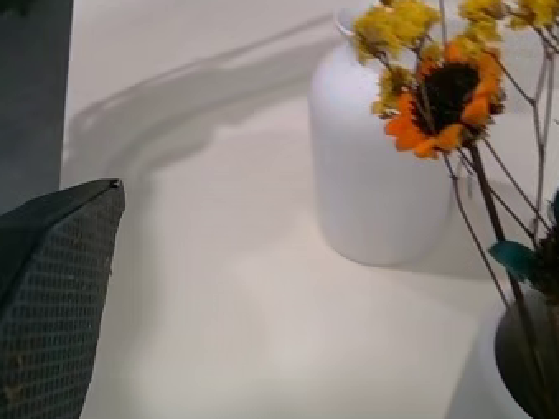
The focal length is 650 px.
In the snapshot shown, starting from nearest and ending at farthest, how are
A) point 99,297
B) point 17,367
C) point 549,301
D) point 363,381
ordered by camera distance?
1. point 17,367
2. point 99,297
3. point 549,301
4. point 363,381

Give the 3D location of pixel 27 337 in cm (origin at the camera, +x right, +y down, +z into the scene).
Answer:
(-2.6, 1.3, 6.9)

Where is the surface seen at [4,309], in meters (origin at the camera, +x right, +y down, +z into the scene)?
(-0.027, 0.010, 0.066)

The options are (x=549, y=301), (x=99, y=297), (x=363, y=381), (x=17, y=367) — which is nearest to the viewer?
(x=17, y=367)

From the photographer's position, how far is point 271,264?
37.3 centimetres

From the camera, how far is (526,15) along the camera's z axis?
168mm

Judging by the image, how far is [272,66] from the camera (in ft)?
1.670

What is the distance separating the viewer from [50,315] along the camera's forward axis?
0.246 ft

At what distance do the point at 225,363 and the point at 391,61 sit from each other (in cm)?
19.6

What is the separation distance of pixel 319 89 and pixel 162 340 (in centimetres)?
15.3

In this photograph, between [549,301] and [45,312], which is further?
[549,301]

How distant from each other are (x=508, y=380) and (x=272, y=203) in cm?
23.3

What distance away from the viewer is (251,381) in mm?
326

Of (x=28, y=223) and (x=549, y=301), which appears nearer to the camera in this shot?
(x=28, y=223)

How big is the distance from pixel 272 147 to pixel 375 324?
15.4 cm

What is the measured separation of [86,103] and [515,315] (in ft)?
1.294

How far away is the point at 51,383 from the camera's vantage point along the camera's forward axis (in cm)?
7.6

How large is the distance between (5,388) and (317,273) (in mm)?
304

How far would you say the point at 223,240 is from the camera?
1.280 feet

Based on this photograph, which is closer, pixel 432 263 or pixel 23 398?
pixel 23 398

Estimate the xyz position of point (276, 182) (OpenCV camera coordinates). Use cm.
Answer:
(-0.2, -1.8, 41.9)

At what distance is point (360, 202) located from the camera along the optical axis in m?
0.331

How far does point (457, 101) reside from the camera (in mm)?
173
